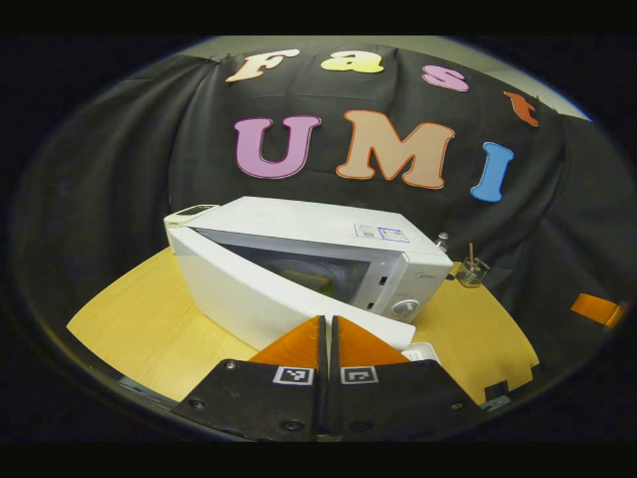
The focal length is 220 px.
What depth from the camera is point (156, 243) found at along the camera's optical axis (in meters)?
0.69

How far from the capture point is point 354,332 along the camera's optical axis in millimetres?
115

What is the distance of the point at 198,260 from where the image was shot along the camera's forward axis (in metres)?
0.23

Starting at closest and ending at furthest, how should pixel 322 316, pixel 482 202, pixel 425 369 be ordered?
pixel 425 369 < pixel 322 316 < pixel 482 202

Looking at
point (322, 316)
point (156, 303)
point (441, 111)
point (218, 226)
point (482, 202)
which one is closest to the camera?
point (322, 316)

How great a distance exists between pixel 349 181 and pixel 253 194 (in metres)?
0.33

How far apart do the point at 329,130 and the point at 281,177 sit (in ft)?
0.77

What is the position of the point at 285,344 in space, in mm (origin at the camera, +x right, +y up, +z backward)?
(-19, -65, -101)

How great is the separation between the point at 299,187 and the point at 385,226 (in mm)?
393

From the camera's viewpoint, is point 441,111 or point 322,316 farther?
point 441,111

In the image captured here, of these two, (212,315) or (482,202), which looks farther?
(482,202)

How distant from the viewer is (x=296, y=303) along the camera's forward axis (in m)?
0.16

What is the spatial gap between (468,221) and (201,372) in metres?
0.88

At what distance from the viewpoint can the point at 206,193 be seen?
2.373ft

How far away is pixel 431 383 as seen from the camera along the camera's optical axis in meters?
0.05

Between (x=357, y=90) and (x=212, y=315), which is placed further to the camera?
(x=357, y=90)

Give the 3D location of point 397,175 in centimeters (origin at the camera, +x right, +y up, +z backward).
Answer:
(24.4, 22.7, -60.5)

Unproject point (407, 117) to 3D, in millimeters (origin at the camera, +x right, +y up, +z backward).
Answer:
(275, 436, -522)

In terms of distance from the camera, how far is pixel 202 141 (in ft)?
2.13

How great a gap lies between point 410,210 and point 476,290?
0.39 metres

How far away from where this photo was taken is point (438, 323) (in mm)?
407

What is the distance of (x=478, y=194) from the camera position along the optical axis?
56.4 centimetres

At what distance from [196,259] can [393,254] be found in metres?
0.26
